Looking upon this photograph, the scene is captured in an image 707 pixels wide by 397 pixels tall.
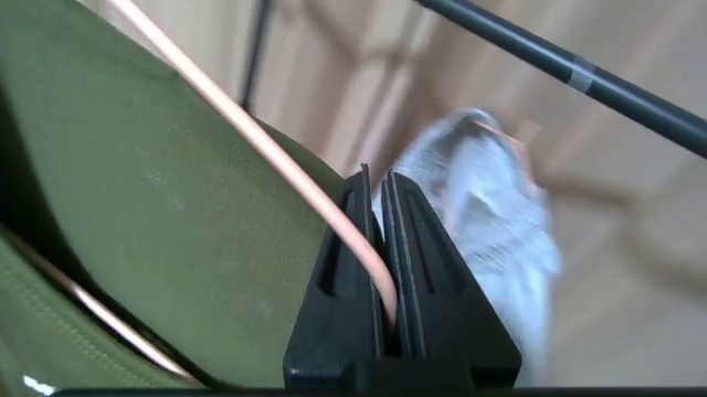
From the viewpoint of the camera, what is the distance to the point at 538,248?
0.953 ft

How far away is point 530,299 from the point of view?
28.4cm

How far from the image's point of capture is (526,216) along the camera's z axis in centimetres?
30.0

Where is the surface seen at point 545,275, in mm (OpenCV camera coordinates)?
(156, 62, 286)

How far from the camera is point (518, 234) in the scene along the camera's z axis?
0.301 m

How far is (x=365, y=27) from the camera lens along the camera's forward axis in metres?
0.553

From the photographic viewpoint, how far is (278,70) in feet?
2.506

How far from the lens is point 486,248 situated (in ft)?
1.029

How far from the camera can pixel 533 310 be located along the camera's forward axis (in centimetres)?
28.1

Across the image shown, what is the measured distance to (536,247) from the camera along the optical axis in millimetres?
291

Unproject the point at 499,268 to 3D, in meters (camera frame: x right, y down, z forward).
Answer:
(0.127, 0.060, 0.306)
